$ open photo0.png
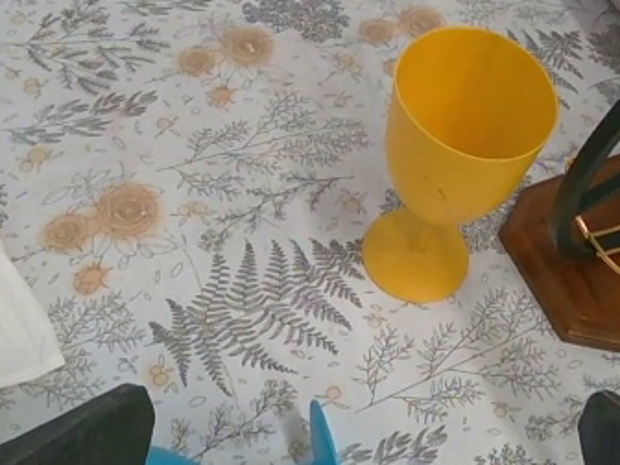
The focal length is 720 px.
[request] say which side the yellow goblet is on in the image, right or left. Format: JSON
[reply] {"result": "right"}
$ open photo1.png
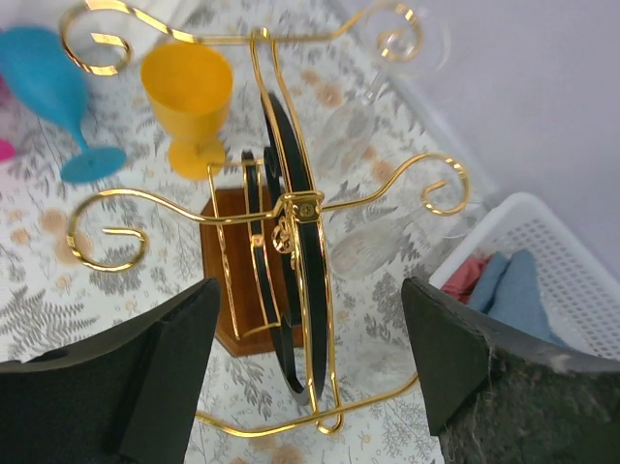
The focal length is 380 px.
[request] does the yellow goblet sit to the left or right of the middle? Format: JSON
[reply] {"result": "left"}
